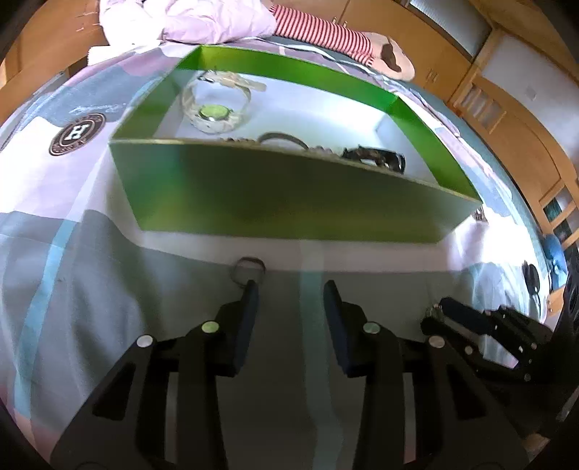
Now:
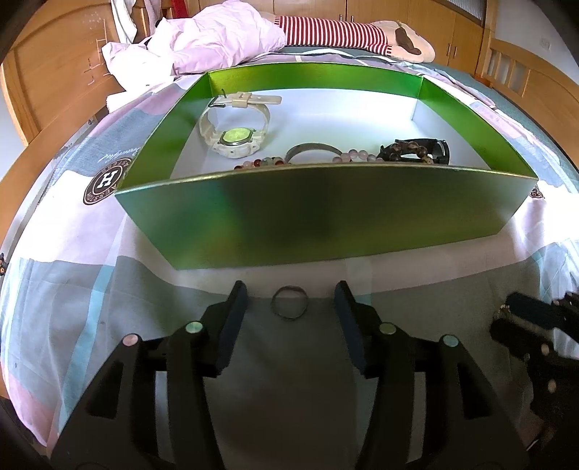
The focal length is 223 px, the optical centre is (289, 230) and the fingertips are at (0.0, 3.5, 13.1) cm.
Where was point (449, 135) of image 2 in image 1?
[408, 151]
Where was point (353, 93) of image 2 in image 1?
[328, 95]
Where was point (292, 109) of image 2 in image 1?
[270, 98]
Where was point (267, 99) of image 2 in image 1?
[253, 85]
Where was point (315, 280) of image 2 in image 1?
[272, 255]
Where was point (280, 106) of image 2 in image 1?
[261, 93]
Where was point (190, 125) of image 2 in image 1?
[174, 93]
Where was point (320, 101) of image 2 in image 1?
[296, 96]
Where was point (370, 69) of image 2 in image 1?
[349, 77]
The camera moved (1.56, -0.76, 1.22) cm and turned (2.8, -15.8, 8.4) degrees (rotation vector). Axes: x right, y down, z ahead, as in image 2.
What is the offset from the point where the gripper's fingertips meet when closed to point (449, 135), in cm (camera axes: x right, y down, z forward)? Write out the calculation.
Match in image 1: (408, 151)
Lens distortion: too large to triangulate
Depth by eye: about 18.6 cm
Right of the camera: about 18.1 cm
Down from the camera: about -10.7 cm
Offset = (right, down, depth) - fingertips = (18.1, -10.7, 18.6) - (0.0, 3.5, 13.1) = (18.1, -14.2, 5.5) cm
Would the fingertips close on that exact spot? no
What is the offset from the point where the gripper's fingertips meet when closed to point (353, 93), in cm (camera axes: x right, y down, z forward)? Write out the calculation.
Match in image 1: (328, 95)
Lens distortion: too large to triangulate
Depth by eye: about 22.3 cm
Right of the camera: about 7.7 cm
Down from the camera: about -16.5 cm
Offset = (right, down, depth) - fingertips = (7.7, -16.5, 22.3) - (0.0, 3.5, 13.1) = (7.7, -20.0, 9.2) cm
Would the fingertips close on that exact spot? no
